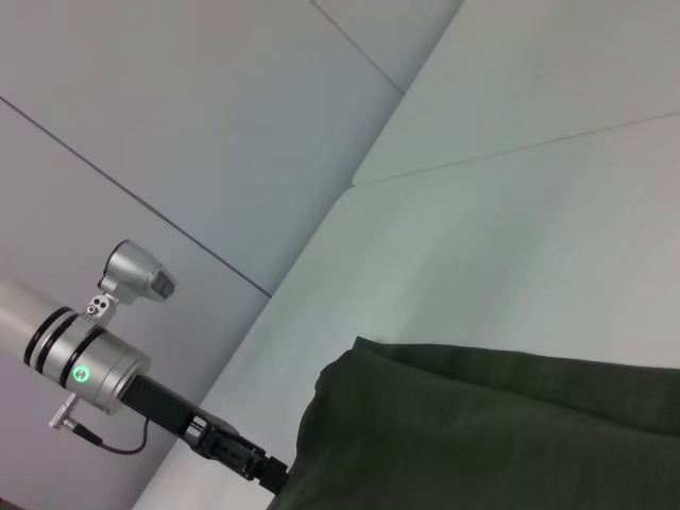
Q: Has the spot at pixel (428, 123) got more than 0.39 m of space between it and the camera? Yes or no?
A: yes
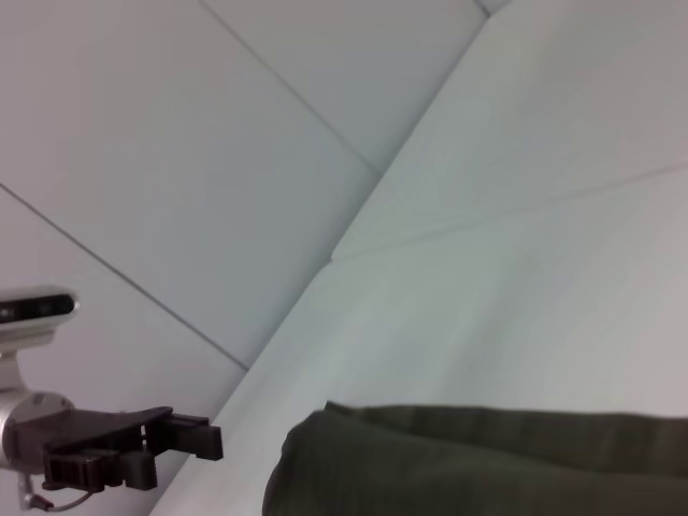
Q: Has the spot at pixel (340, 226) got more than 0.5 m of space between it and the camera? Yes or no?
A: yes
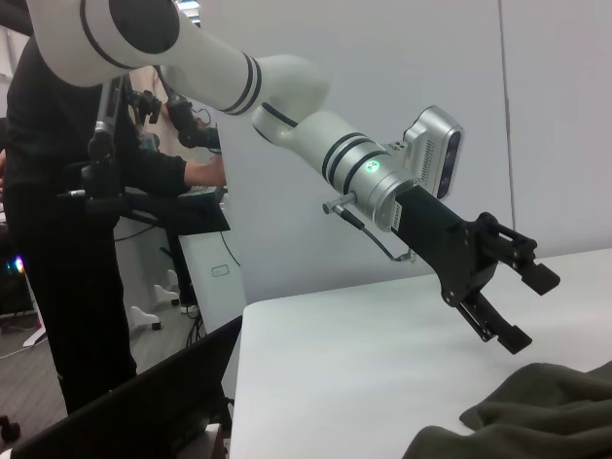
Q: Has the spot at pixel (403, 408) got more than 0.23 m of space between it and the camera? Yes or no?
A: yes
